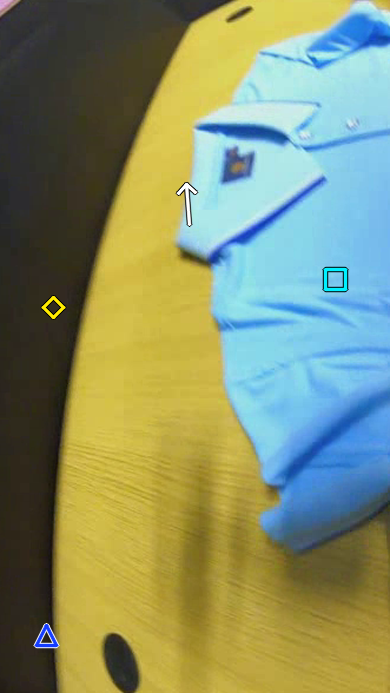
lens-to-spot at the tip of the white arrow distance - 31 centimetres
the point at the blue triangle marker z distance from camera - 27 centimetres
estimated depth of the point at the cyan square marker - 17 centimetres
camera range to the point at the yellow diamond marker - 32 centimetres
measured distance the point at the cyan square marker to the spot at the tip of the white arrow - 19 centimetres
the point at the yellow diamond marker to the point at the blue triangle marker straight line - 31 centimetres
